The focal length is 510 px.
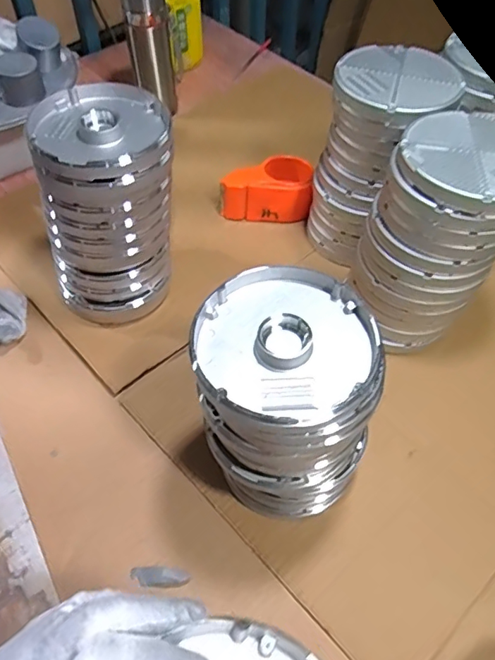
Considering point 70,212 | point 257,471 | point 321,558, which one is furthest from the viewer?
point 70,212

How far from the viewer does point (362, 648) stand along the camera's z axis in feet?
1.447

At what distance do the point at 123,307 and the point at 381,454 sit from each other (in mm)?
339

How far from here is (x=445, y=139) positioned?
1.571 feet

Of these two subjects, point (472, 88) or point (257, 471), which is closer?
point (257, 471)

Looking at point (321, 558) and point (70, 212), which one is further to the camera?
point (70, 212)

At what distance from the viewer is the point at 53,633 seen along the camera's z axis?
0.260 m

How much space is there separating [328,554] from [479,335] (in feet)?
1.043

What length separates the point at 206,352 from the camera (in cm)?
37.9

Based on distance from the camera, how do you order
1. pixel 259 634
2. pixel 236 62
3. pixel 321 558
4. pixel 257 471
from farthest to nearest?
pixel 236 62, pixel 321 558, pixel 257 471, pixel 259 634

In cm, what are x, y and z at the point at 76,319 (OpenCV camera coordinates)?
(-20.8, -1.3, 62.2)

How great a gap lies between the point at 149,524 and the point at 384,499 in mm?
235

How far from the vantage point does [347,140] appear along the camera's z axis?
1.912ft

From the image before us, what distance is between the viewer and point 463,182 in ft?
1.456

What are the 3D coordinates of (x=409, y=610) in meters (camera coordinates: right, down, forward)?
(0.145, 0.251, 0.457)

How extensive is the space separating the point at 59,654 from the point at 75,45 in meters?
1.084

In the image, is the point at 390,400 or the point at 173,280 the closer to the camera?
the point at 390,400

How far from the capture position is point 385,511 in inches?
19.92

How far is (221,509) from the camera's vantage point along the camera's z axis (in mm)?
508

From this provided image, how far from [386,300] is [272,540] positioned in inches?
10.86

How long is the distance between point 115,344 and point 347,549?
34.1 cm

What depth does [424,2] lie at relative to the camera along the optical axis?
124.0cm

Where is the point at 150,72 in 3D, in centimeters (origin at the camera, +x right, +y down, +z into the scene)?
(-15.9, -42.2, 83.6)
